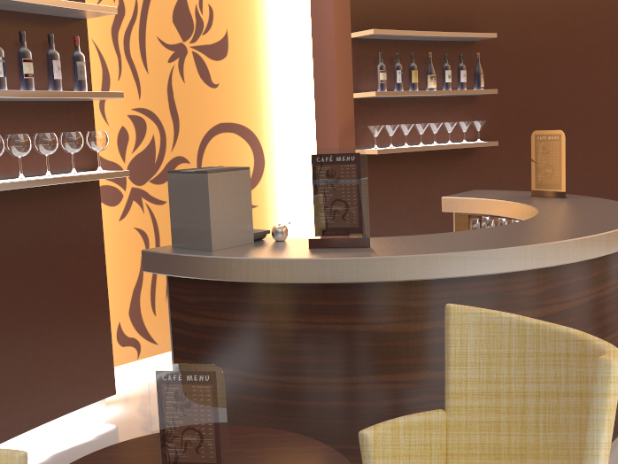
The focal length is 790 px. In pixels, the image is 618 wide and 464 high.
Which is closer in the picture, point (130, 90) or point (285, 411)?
point (285, 411)

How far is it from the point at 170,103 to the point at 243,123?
2.29 ft

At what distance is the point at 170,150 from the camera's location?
5691 mm

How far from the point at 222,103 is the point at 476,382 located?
3968 mm

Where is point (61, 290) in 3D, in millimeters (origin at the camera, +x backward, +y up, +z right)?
(-4253, -313, -1337)

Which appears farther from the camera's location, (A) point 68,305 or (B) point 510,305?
(A) point 68,305

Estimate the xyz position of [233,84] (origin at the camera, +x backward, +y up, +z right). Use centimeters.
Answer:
(-606, 114, -58)

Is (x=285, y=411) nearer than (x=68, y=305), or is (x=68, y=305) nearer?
(x=285, y=411)

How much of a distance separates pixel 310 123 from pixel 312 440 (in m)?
4.59

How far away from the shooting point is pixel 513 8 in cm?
665

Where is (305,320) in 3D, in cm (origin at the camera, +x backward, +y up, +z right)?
(-314, -35, -2)

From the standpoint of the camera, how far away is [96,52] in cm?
522

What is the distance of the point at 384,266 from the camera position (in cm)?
301

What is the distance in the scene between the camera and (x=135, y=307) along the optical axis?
18.3 ft

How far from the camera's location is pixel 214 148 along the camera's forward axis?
5970mm

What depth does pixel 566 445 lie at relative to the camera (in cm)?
229

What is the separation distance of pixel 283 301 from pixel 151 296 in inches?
107

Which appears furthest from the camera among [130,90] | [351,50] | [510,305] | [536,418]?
[351,50]

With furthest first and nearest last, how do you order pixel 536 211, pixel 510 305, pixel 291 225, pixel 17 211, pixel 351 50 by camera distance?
pixel 291 225, pixel 351 50, pixel 536 211, pixel 17 211, pixel 510 305

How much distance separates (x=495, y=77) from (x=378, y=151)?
5.12 ft

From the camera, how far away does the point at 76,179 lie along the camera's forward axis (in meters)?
3.99

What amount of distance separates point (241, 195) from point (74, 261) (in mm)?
1366

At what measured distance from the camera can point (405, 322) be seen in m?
3.10
